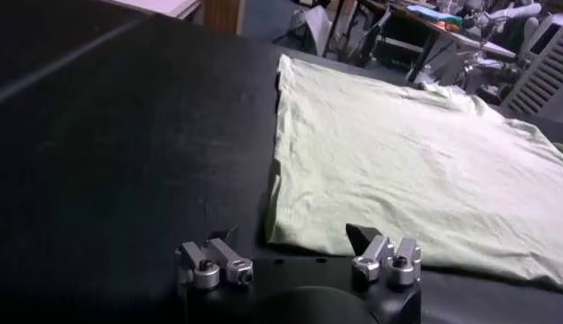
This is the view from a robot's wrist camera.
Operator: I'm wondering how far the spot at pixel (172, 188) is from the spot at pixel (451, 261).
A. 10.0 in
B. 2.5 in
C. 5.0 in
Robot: A.
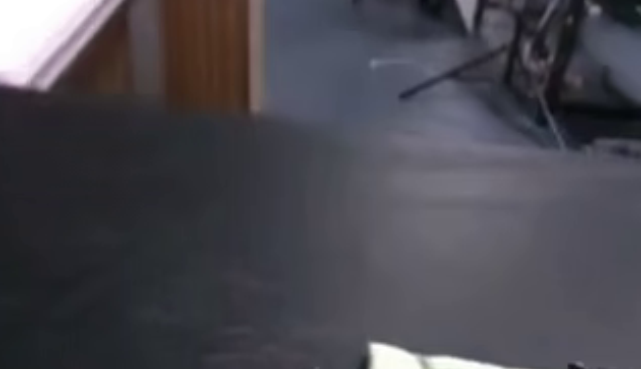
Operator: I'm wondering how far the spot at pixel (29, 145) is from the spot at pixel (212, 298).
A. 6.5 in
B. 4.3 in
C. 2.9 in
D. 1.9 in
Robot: A.
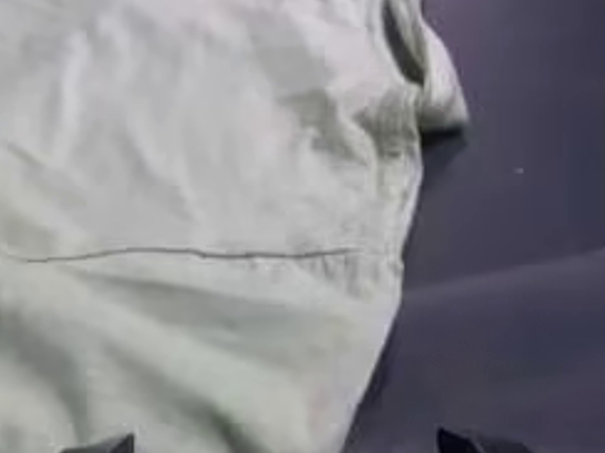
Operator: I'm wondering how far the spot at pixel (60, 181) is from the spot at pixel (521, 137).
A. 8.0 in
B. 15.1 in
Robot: A.
